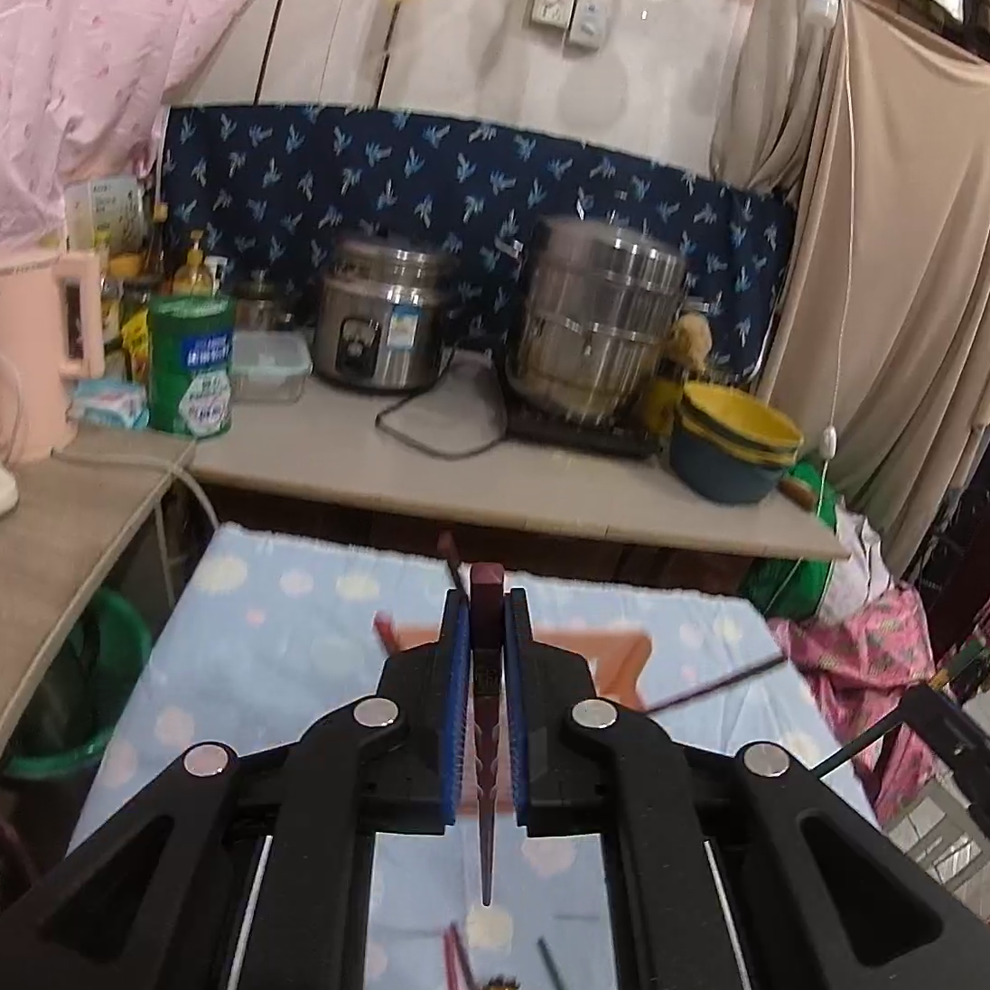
If this image had been mistakenly mirrored left-to-right, on which side of the pink kettle would the rice cooker appear, right or left?
(a) right
(b) left

(b) left

Between the pink kettle and the rice cooker, which would min() with key set to pixel x return, the rice cooker or the pink kettle?
(a) the pink kettle
(b) the rice cooker

(a) the pink kettle

Suppose a radar at the camera lens pinged once. Would the echo off the pink kettle arrive after the echo off the rice cooker?
(a) yes
(b) no

(b) no

Suppose the pink kettle and the rice cooker were aligned directly in front of the lens, one behind the other. Which would hide the other, the rice cooker or the pink kettle?
(a) the pink kettle
(b) the rice cooker

(a) the pink kettle

